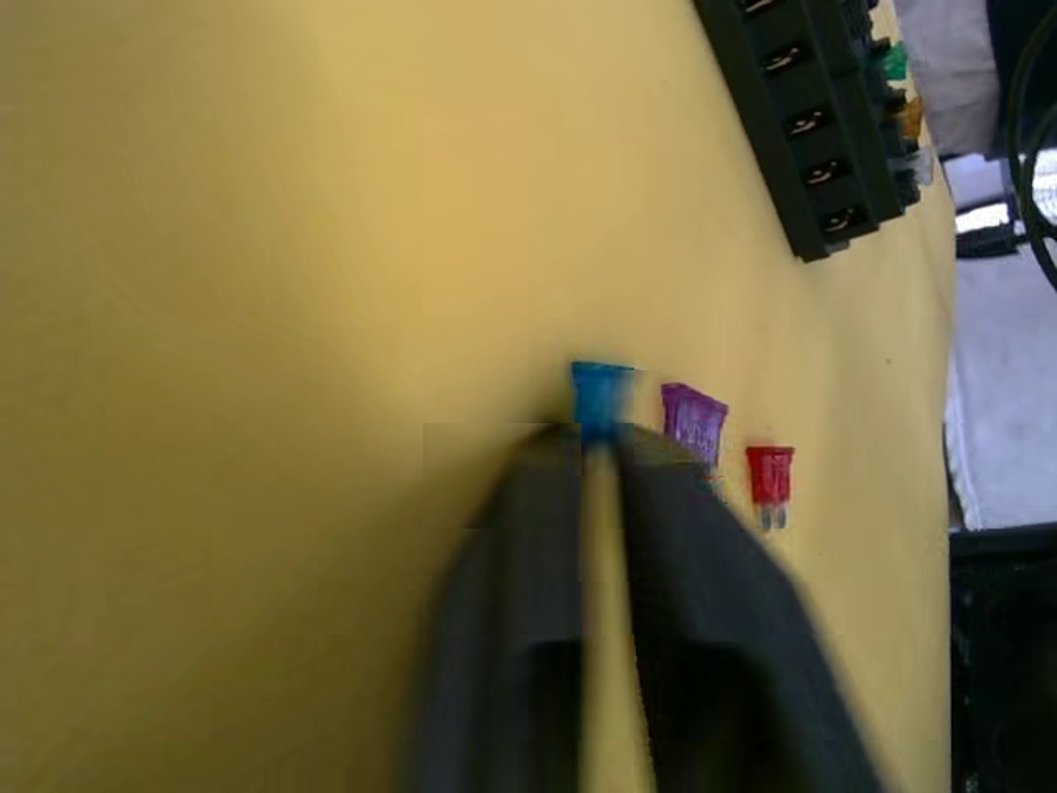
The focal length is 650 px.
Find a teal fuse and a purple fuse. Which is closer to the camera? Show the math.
Teal fuse: pixel (598, 398), depth ≈ 9.6 cm
Purple fuse: pixel (694, 422), depth ≈ 12.0 cm
Comparison: 9.6 < 12.0
Answer: teal fuse
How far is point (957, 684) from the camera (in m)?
0.295
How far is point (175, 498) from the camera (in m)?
0.058
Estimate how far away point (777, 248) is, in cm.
18.2
